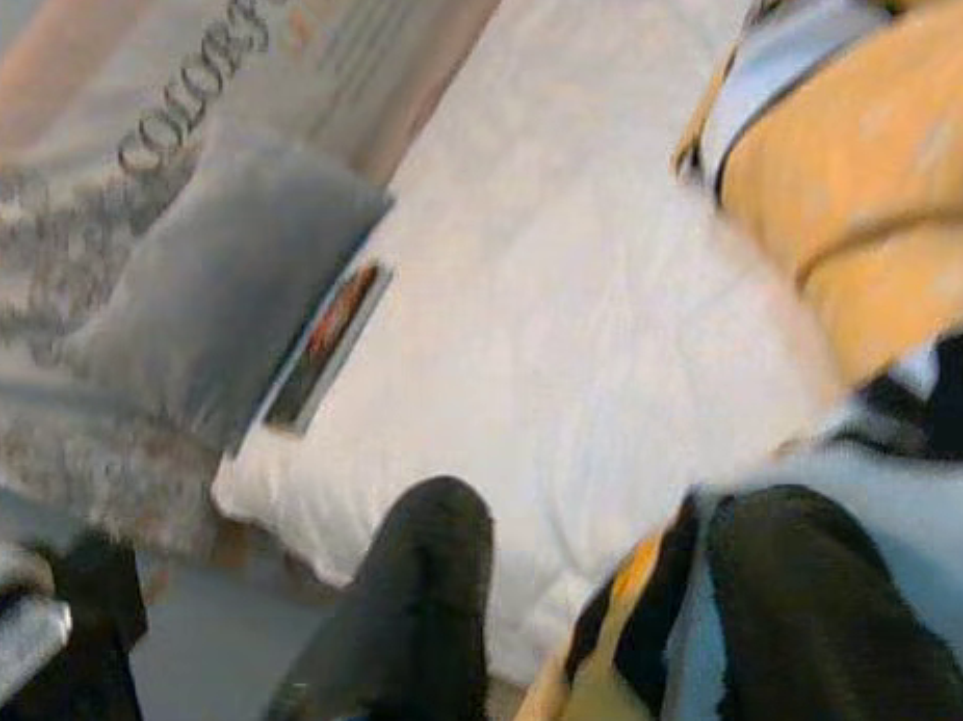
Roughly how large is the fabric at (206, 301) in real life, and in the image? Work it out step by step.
Actual size ≈ 38.9 cm
Opposite edges: (139, 408), (304, 148)
Size in pixels = √((304 − 139)² + (408 − 148)²) = 308 px
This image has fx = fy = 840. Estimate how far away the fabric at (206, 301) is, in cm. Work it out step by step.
Depth = focal length × actual size ÷ size in pixels = 840 × 38.9 ÷ 308 = 106.1 cm
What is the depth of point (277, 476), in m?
0.931
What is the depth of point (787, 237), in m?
0.296
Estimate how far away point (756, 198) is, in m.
0.337
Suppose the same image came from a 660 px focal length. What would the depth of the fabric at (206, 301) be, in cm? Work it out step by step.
Depth = focal length × actual size ÷ size in pixels = 660 × 38.9 ÷ 308 = 83.4 cm
